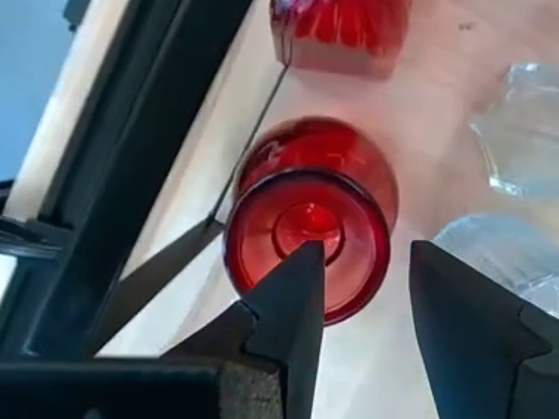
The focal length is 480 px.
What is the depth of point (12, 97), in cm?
111.0
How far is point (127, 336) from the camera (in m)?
0.282
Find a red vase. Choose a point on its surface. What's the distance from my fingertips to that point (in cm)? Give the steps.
Where the fingertips would meet: pixel (374, 263), depth ~ 11.0 cm
Red vase: pixel (318, 194), depth ~ 12.2 cm
Ahead = object depth - fingertip depth = 12.2 - 11.0 = 1.2 cm
Right of the fingertips ~ -1.3 cm
Down from the fingertips ~ -1.5 cm
Straight-line distance = sqrt(ahead**2 + right**2 + down**2) = sqrt(1.2**2 + (-1.3)**2 + (-1.5)**2) = 2.3 cm
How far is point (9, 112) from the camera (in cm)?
111.5
